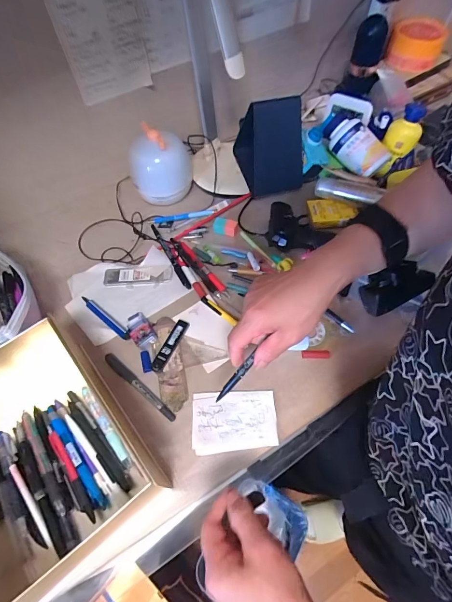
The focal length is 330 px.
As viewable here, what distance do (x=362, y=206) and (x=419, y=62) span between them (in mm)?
445

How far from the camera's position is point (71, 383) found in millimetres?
453

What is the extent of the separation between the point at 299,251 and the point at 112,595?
731 millimetres

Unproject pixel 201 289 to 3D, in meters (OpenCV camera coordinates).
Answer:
(-0.040, -0.018, 0.535)

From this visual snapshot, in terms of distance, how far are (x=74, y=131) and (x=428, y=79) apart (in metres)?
0.784

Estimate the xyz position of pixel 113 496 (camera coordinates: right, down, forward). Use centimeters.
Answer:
(-12.9, 22.4, 37.8)

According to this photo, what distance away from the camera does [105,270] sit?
56.2 cm

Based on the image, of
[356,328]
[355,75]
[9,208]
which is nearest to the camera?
[356,328]

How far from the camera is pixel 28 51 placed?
0.465 metres

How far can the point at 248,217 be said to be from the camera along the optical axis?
622 mm

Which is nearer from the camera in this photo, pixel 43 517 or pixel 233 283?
pixel 43 517

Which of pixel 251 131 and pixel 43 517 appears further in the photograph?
pixel 251 131

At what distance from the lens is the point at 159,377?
46.6cm

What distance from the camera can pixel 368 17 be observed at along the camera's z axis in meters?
0.677

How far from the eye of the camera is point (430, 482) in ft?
0.735

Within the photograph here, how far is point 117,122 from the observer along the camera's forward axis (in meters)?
0.604

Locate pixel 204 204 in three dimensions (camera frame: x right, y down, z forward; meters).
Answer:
(-0.044, -0.193, 0.666)

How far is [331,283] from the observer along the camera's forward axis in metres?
0.312

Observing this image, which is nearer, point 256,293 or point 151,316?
point 256,293

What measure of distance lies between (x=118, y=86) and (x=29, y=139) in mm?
170

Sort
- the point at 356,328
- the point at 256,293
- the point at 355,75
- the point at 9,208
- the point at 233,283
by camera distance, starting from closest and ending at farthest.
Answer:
1. the point at 256,293
2. the point at 356,328
3. the point at 233,283
4. the point at 9,208
5. the point at 355,75

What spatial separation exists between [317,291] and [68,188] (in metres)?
0.528

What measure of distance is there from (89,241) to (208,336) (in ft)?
0.962
